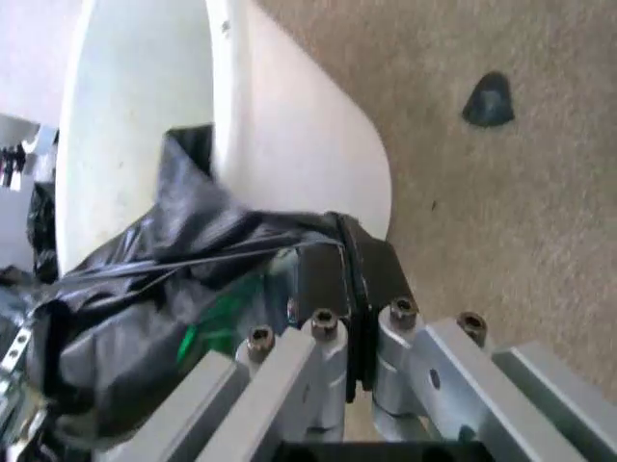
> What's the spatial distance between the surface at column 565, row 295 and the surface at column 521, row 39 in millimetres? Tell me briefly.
roughly 185 mm
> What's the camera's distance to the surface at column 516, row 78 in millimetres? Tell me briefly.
Its depth is about 303 mm.
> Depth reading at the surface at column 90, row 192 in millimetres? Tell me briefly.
It's about 311 mm away.
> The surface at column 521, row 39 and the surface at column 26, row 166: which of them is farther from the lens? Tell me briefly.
The surface at column 26, row 166 is further.
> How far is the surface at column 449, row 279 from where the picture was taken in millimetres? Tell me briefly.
About 332 mm.
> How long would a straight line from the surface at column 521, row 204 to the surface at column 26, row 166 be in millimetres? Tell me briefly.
roughly 1787 mm
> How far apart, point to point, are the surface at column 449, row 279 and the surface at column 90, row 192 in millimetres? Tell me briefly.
Around 374 mm, point to point.
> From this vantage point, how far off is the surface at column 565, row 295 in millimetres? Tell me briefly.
Around 275 mm.
